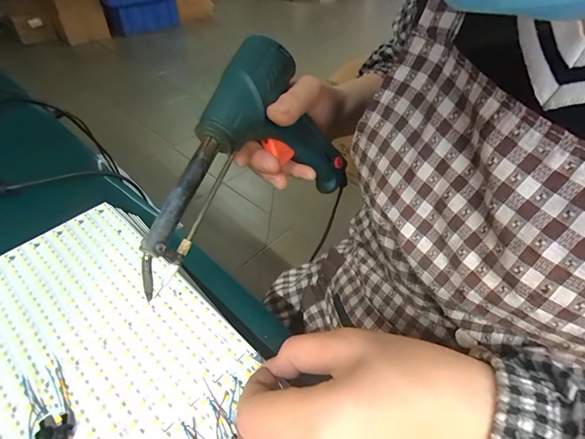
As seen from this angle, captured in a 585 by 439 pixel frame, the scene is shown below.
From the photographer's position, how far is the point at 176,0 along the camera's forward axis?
230.2 cm

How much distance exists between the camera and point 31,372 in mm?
206

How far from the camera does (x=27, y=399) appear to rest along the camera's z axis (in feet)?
0.641

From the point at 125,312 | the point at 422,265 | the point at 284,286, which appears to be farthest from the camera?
the point at 284,286

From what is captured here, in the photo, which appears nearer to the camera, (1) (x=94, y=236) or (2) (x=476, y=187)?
(2) (x=476, y=187)

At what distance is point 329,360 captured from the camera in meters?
0.172

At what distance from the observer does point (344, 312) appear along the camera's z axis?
31.9 centimetres

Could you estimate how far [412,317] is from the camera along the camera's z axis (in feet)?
0.916

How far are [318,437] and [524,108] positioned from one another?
0.176 metres

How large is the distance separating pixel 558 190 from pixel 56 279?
32.4 cm

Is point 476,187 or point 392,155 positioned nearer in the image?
point 476,187

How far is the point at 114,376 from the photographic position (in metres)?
0.206

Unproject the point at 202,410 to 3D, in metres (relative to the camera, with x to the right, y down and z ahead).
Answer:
(-0.054, 0.114, 0.195)

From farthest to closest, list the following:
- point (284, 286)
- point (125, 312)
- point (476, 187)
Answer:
point (284, 286)
point (125, 312)
point (476, 187)

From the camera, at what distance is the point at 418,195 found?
204 millimetres

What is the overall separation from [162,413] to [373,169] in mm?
202

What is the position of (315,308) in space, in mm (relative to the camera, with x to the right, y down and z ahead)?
(25, 97, 359)

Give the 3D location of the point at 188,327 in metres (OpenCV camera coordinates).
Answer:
(-0.073, 0.075, 0.229)

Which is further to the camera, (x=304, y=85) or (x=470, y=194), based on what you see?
(x=304, y=85)

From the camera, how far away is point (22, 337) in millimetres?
219

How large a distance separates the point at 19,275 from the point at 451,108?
32.6 cm

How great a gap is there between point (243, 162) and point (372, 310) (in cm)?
17.3

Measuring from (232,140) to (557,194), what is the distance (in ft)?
0.605
